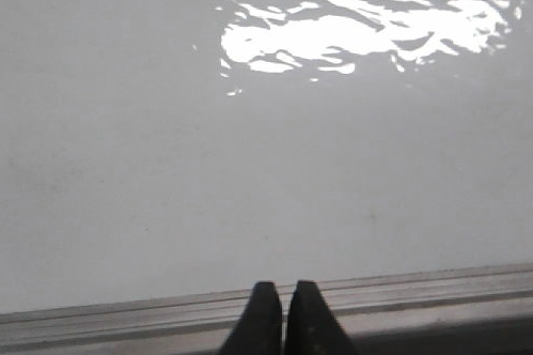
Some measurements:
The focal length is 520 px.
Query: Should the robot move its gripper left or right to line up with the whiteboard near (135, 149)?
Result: left
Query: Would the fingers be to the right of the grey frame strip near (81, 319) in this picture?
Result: yes
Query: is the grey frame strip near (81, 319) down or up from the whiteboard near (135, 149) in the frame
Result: down
